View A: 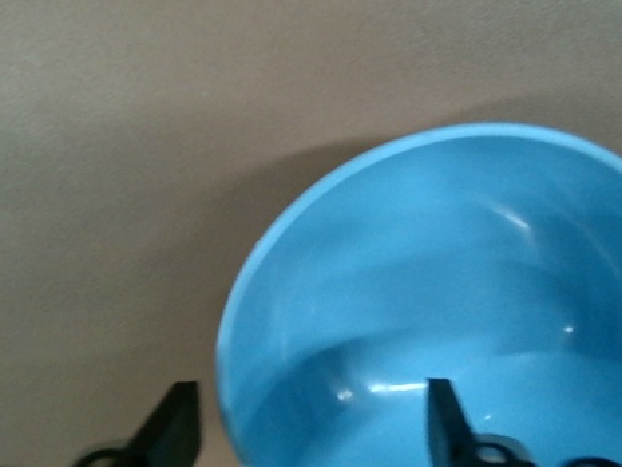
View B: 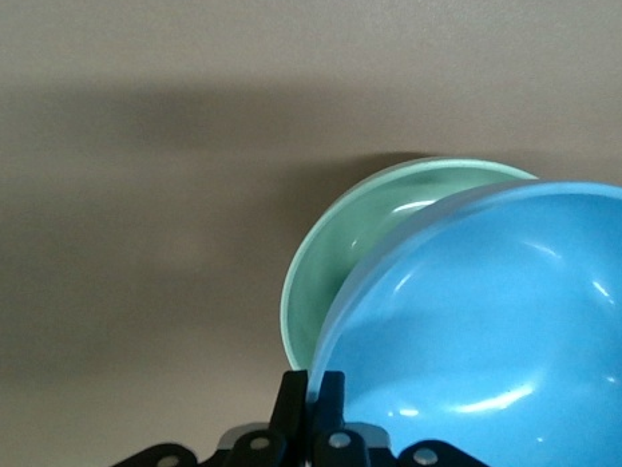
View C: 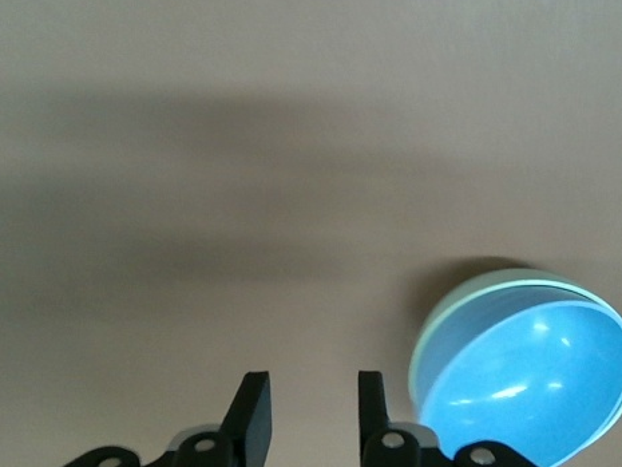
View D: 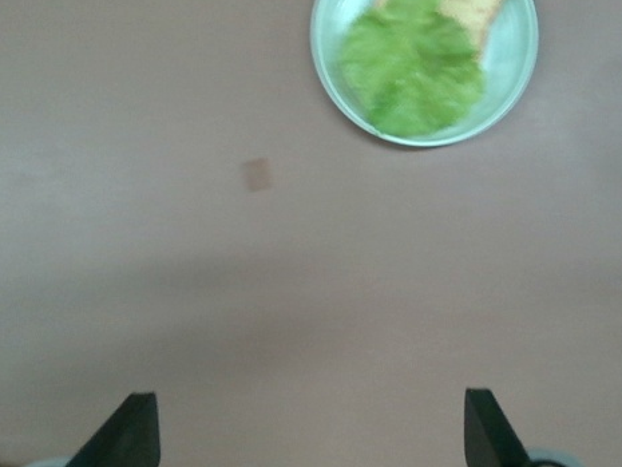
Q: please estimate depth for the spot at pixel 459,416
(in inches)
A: 19.7 in.
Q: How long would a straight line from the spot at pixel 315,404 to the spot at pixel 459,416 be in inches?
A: Looks like 5.5 in.
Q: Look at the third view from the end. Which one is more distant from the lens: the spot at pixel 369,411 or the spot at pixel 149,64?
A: the spot at pixel 149,64
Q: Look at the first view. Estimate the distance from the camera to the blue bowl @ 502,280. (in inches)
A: 7.0 in, roughly.
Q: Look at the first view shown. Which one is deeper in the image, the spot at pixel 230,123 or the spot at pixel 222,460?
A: The spot at pixel 222,460, it's more distant.
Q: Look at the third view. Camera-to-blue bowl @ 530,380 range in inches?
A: Maybe 13.2 in.
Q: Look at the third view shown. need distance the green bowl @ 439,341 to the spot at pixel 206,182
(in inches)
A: I'd say 6.8 in.
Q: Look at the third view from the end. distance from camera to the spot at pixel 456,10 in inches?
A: About 8.4 in.
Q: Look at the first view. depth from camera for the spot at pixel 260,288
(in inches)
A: Estimated at 6.2 in.
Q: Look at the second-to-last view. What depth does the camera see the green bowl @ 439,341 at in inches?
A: About 11.5 in.
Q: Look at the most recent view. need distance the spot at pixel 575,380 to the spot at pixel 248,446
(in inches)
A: About 12.8 in, straight-line.
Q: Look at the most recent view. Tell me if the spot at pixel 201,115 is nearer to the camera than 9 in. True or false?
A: false
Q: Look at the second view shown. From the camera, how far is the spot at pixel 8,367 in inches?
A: About 11.5 in.
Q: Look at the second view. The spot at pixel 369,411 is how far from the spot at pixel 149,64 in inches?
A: I get 6.6 in.
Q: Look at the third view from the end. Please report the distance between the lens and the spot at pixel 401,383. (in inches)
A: It's about 6.9 in away.
